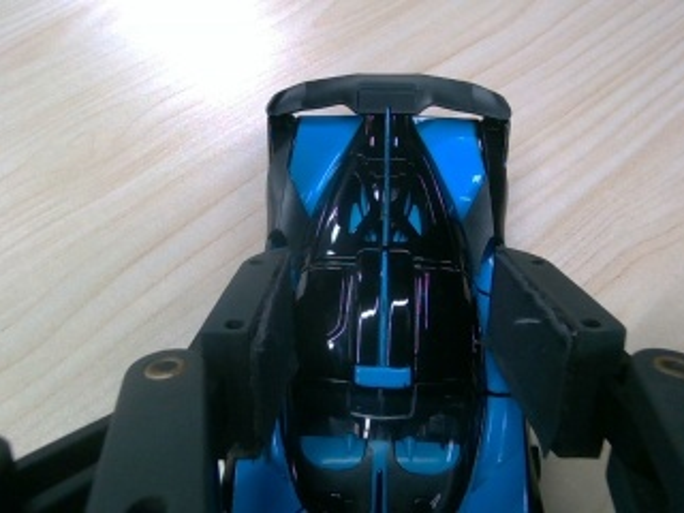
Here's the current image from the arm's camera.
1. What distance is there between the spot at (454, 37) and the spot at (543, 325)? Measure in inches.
6.2 inches.
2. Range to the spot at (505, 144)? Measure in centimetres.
11.8 centimetres.
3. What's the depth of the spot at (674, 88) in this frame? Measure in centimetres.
17.3 centimetres.
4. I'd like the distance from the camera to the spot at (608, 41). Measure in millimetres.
186 millimetres.
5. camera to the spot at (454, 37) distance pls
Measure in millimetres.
191 millimetres.
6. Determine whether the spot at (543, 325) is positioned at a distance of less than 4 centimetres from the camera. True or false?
False.
